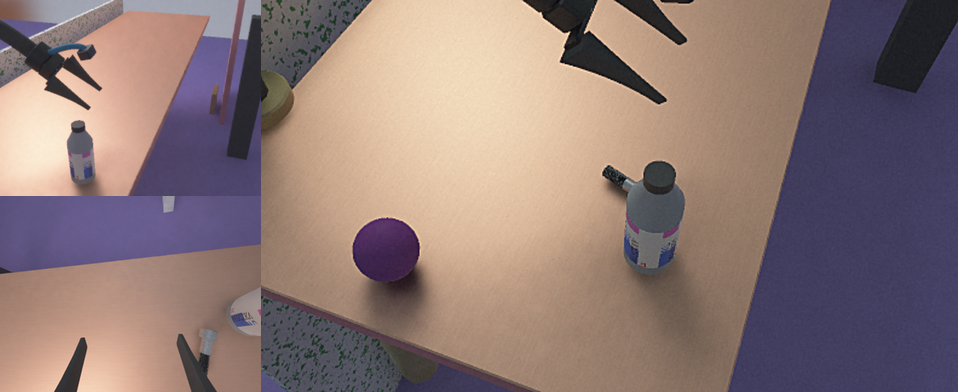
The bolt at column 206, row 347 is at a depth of 19 cm.
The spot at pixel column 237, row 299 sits 20 cm from the camera.
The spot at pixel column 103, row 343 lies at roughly 25 cm from the camera.
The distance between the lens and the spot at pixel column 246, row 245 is 117 cm.
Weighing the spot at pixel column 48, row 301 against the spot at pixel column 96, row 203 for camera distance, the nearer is the spot at pixel column 48, row 301.
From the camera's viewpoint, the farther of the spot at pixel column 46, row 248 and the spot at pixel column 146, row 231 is the spot at pixel column 46, row 248.
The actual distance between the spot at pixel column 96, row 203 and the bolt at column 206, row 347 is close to 193 cm.
